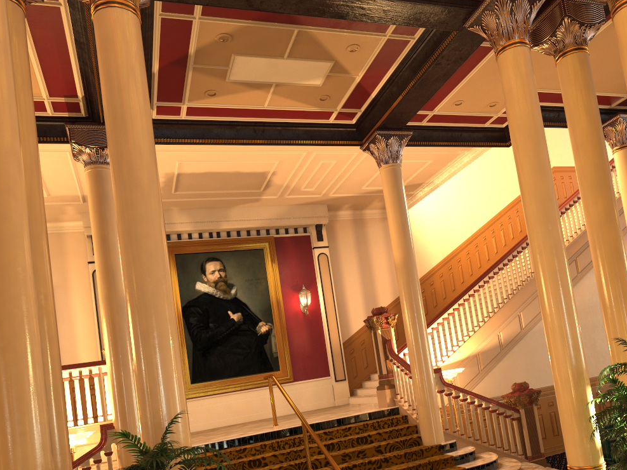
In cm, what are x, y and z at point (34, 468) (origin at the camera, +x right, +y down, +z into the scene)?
(-152, 128, 302)

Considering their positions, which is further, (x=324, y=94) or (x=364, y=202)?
(x=364, y=202)

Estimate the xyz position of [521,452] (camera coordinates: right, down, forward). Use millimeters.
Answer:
(3444, 3514, 8346)

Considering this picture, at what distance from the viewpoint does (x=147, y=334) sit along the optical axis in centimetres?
417

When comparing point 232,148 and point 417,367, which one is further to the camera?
point 232,148

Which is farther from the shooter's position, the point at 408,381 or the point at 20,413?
the point at 408,381

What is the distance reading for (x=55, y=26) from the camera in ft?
20.9

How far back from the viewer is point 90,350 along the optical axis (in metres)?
11.7

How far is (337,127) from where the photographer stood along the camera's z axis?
9292 mm

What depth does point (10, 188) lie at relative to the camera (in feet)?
11.3

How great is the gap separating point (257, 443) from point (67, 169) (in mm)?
5585

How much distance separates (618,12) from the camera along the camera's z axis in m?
5.70

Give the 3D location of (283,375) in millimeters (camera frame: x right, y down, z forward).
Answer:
(-668, 3175, 12379)

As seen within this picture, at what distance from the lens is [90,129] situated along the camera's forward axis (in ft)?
25.1

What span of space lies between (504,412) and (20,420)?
24.3 ft

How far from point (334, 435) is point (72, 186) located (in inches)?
256

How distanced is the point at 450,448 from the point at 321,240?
6.74 m

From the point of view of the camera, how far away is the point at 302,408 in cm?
1229

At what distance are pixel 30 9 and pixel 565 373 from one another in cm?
641

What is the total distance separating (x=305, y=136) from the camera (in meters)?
9.16

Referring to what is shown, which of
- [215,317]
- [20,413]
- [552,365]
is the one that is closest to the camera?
[20,413]

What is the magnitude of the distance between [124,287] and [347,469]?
4547mm

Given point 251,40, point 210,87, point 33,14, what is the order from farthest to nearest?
point 210,87 → point 251,40 → point 33,14
